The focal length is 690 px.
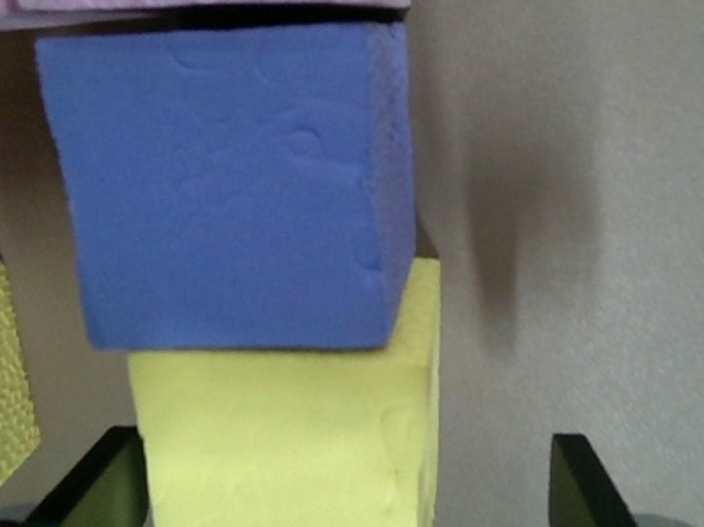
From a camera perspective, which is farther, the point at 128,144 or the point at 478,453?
the point at 478,453

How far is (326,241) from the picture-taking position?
0.122m

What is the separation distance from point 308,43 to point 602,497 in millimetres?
94

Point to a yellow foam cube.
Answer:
(290, 476)

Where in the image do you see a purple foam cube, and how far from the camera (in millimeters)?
(232, 184), 121 millimeters

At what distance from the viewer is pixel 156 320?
13.2 centimetres

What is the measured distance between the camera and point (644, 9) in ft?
0.497

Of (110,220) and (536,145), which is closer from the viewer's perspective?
(110,220)

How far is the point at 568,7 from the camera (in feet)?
0.505

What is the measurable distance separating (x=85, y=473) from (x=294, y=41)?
88mm

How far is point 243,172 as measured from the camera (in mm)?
120

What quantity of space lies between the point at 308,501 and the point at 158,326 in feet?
0.154

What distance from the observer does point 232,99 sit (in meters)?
0.116

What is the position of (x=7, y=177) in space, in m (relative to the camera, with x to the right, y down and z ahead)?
(-0.095, -0.024, 0.192)

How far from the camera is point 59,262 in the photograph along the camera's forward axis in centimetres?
19.9

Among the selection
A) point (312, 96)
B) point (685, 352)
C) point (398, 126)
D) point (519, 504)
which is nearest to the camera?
point (312, 96)

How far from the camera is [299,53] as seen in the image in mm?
111

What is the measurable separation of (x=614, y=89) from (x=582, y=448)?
83 millimetres

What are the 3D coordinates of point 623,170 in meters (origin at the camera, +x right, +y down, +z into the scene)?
(0.067, -0.023, 0.165)
